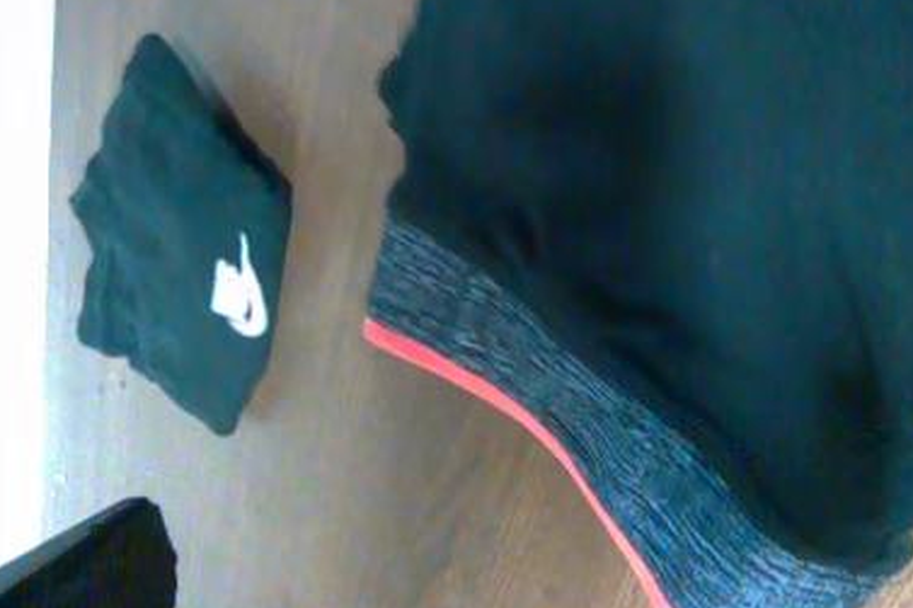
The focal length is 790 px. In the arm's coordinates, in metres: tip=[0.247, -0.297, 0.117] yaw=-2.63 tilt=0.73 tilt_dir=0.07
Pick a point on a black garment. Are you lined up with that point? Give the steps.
Black garment: pixel (856, 85)
Spot straight below the gripper: (835, 364)
Gap right in the picture ≈ 0.000 m
Gap up in the picture ≈ 0.060 m
Picture right, in the arm's axes = (cos(yaw), sin(yaw)) = (cos(-2.63), sin(-2.63)) = (-0.872, -0.490)
Picture up, in the arm's axes = (-sin(yaw), cos(yaw)) = (0.490, -0.872)
Move = gap right × picture right + gap up × picture up = 0.000 × (-0.872, -0.490) + 0.060 × (0.490, -0.872) = (0.029, -0.052) m
Target = tip + move = (0.247, -0.297) + (0.029, -0.052) = (0.276, -0.349) m
Distance to move = √(0.029² + (-0.052)²) = 0.060 m
Lined up (within 0.02 m)? 0.060 ≥ 0.02, so no
